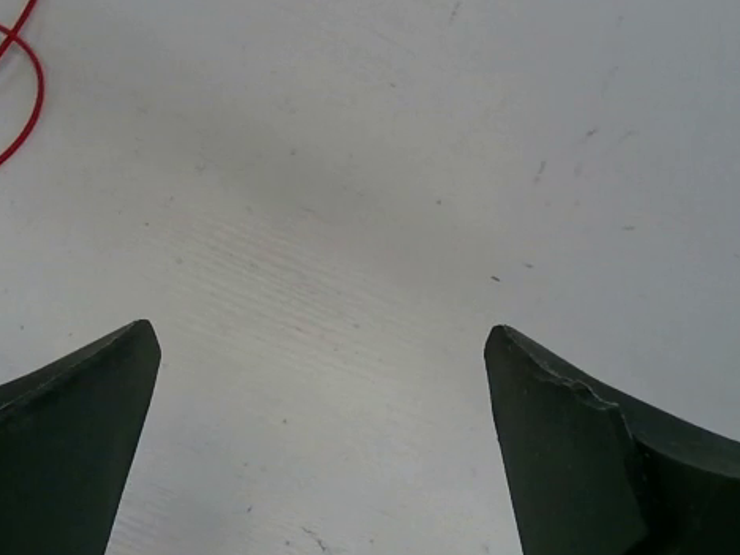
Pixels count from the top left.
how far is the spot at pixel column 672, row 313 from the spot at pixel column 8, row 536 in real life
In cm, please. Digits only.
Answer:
36.4
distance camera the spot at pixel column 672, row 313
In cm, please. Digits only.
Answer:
36.7
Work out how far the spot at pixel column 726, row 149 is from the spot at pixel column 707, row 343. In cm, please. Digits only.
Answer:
12.5
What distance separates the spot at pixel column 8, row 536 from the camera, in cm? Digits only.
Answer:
8.3
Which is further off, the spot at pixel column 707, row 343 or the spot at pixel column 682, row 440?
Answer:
spot at pixel column 707, row 343
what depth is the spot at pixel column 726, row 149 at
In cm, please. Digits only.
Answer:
39.4
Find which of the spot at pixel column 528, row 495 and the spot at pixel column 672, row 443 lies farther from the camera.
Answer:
spot at pixel column 528, row 495
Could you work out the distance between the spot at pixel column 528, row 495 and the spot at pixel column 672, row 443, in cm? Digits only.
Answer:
3.6
